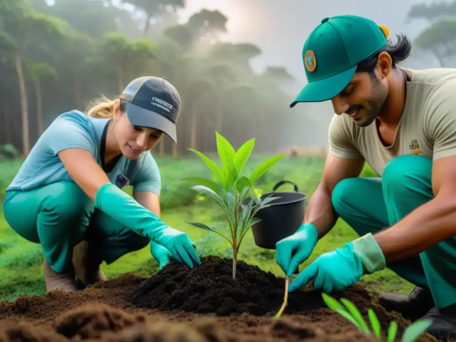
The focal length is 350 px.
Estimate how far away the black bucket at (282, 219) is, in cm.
179.0
